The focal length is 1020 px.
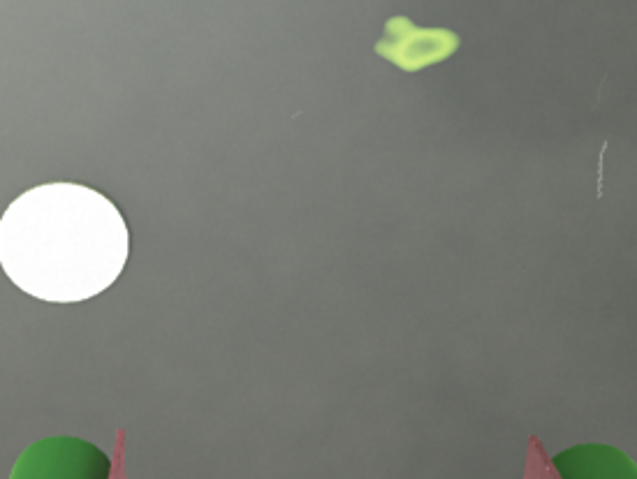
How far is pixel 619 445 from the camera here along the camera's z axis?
24.5cm

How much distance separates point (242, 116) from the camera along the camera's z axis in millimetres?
195

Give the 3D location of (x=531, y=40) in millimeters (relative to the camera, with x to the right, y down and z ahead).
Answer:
(41, -38, 200)

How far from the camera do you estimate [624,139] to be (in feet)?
0.699

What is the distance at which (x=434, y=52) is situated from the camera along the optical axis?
19.7 cm

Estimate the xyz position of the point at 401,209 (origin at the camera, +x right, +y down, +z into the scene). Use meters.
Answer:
(0.017, -0.006, 0.210)

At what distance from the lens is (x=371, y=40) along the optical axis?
194mm

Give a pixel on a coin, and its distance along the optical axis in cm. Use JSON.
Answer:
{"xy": [63, 241], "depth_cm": 19.6}

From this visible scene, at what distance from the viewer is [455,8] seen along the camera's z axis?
0.639 feet

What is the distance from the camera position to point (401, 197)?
209 mm

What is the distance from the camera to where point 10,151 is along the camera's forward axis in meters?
0.189
